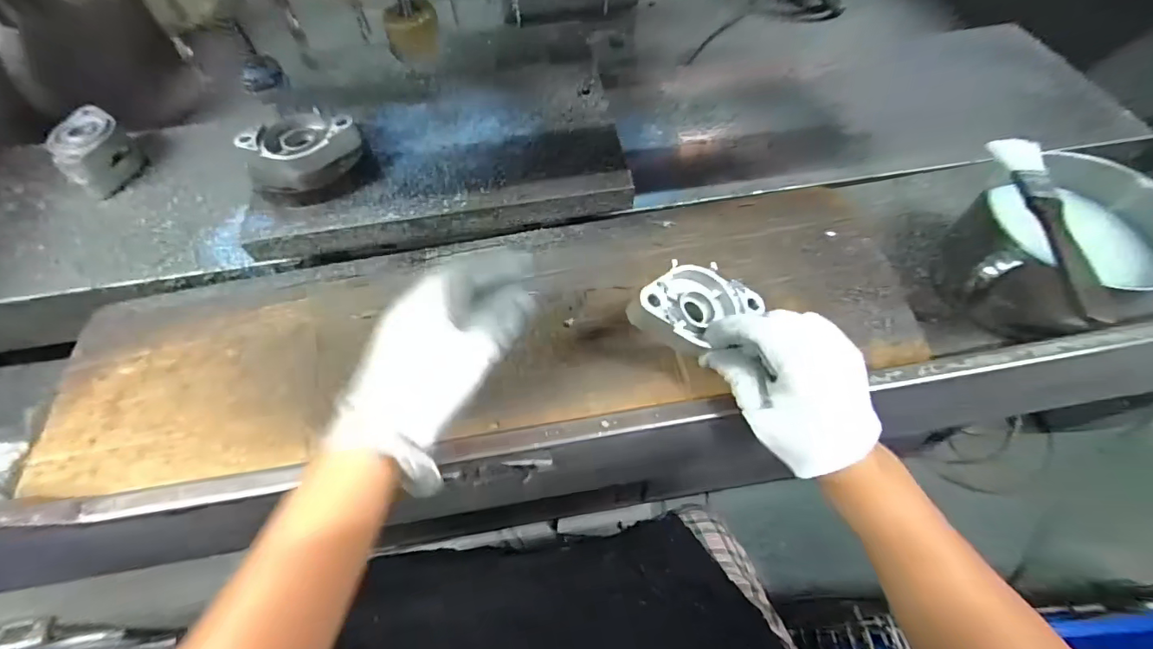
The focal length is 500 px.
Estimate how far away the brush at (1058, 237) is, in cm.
35.8
